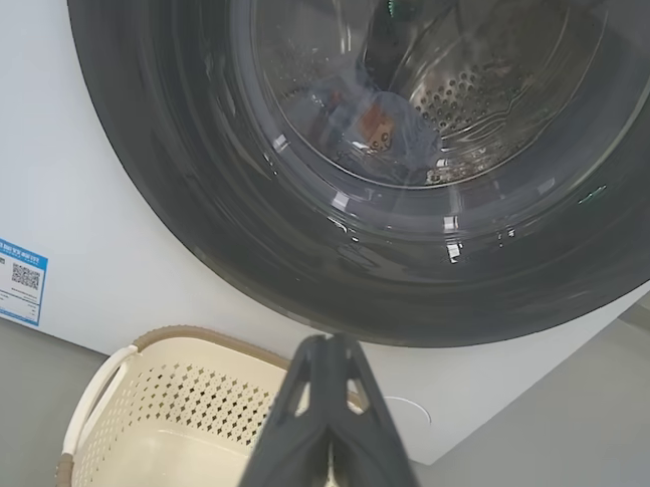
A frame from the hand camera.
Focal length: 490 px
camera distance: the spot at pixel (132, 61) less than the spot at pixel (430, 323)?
yes

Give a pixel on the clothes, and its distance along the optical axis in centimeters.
(380, 125), 48.4 centimetres

